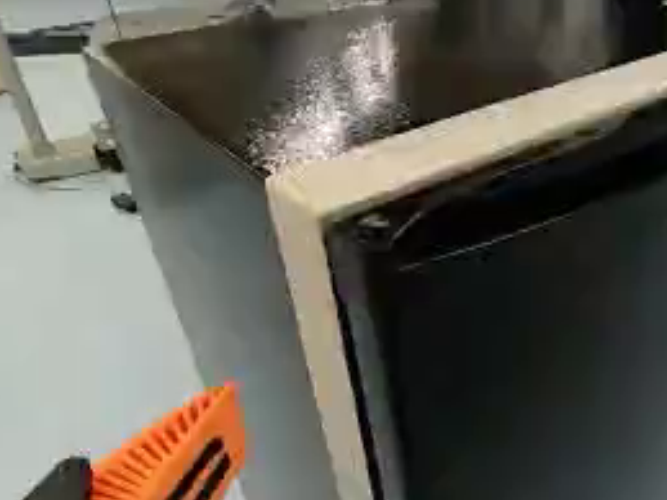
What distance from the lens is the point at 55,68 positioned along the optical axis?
4114 millimetres

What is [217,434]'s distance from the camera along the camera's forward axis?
0.564ft

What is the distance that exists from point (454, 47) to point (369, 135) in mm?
184

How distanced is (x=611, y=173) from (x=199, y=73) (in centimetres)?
28.9

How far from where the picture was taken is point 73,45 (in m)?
4.513

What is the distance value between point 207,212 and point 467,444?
206mm

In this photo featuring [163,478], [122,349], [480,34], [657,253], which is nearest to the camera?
[163,478]

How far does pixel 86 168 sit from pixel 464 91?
2.395 m

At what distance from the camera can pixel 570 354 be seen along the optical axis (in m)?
0.331

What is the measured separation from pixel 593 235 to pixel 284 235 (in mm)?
154

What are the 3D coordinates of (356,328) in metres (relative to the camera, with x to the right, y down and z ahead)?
(0.011, 0.035, 0.271)

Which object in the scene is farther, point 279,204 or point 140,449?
point 279,204

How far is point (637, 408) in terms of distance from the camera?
1.340 feet

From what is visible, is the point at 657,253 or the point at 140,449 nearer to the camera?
the point at 140,449

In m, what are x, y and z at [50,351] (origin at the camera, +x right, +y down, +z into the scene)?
(-0.632, 0.241, 1.634)

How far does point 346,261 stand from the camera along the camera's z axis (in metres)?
0.256

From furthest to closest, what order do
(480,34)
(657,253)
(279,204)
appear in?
(480,34) > (657,253) > (279,204)

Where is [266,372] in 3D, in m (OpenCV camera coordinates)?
(-0.041, 0.082, 0.429)

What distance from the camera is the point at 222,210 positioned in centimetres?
37.1

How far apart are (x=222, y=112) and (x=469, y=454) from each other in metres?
0.238

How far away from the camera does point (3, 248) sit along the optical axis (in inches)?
83.99

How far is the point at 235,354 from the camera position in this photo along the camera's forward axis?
48.1 centimetres

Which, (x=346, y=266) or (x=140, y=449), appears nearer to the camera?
(x=140, y=449)
